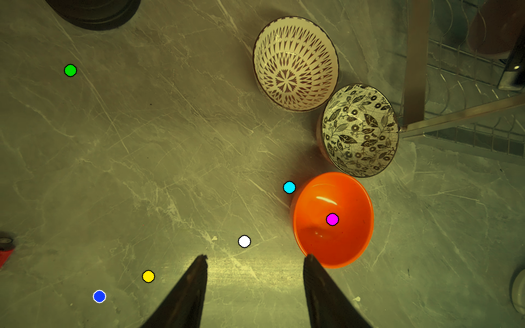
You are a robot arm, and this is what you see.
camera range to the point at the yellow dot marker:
9 inches.
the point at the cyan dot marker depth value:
11 inches.
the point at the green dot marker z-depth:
9 inches.
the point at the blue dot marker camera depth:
9 inches.
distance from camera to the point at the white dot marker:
10 inches.
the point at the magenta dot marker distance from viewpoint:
11 inches.
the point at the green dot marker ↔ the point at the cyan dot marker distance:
13 inches.
